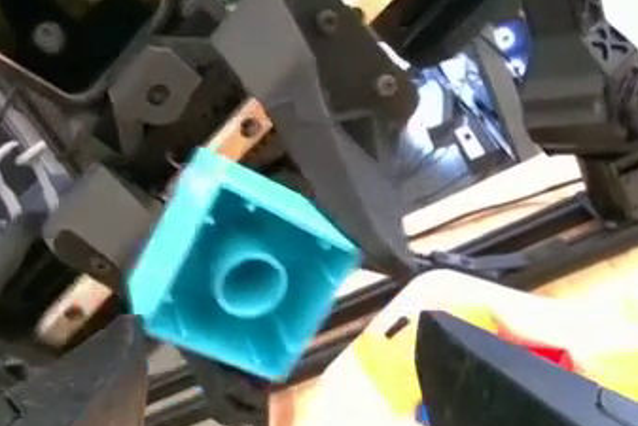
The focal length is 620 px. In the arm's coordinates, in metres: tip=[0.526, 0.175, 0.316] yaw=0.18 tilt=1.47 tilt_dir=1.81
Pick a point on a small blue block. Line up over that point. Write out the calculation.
Small blue block: pixel (247, 262)
Going straight down, the gripper lands at: (296, 346)
Error right in the image ≈ -0.003 m
Error up in the image ≈ 0.017 m
Image right, in the arm's axes = (cos(yaw), sin(yaw)) = (cos(0.18), sin(0.18)) = (0.984, 0.179)
Image up, in the arm's axes = (-sin(yaw), cos(yaw)) = (-0.179, 0.984)
Move = error right × image right + error up × image up = -0.003 × (0.984, 0.179) + 0.017 × (-0.179, 0.984) = (-0.006, 0.016) m
Goal = tip + move = (0.526, 0.175) + (-0.006, 0.016) = (0.520, 0.191) m
Distance to move = √((-0.006)² + 0.016²) = 0.017 m
Lined up already (within 0.02 m)? 0.017 < 0.02, so yes
